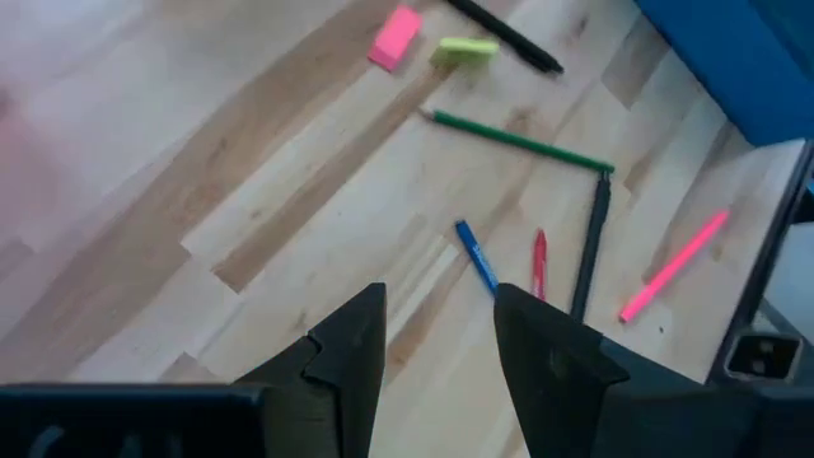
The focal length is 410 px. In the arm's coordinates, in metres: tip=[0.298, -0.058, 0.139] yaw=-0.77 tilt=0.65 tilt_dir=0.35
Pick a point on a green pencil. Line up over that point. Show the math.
Green pencil: at (439, 116)
Going straight down, the gripper lands at: (346, 318)
Offset right in the image ≈ 0.060 m
Offset up in the image ≈ 0.143 m
Image right, in the arm's axes = (cos(yaw), sin(yaw)) = (cos(-0.77), sin(-0.77)) = (0.718, -0.696)
Image up, in the arm's axes = (-sin(yaw), cos(yaw)) = (0.696, 0.718)
Move = offset right × image right + offset up × image up = 0.060 × (0.718, -0.696) + 0.143 × (0.696, 0.718) = (0.143, 0.061) m
New position = tip + move = (0.298, -0.058) + (0.143, 0.061) = (0.441, 0.003) m
Distance to move = √(0.143² + 0.061²) = 0.155 m
Lined up before moving (within 0.02 m)? 0.155 ≥ 0.02, so no
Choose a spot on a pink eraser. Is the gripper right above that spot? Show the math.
Pink eraser: at (400, 31)
Going straight down, the gripper lands at: (346, 318)
Offset right in the image ≈ 0.029 m
Offset up in the image ≈ 0.204 m
Image right, in the arm's axes = (cos(yaw), sin(yaw)) = (cos(-0.77), sin(-0.77)) = (0.718, -0.696)
Image up, in the arm's axes = (-sin(yaw), cos(yaw)) = (0.696, 0.718)
Move = offset right × image right + offset up × image up = 0.029 × (0.718, -0.696) + 0.204 × (0.696, 0.718) = (0.163, 0.126) m
New position = tip + move = (0.298, -0.058) + (0.163, 0.126) = (0.461, 0.068) m
Distance to move = √(0.163² + 0.126²) = 0.206 m
Lined up (within 0.02 m)? 0.206 ≥ 0.02, so no
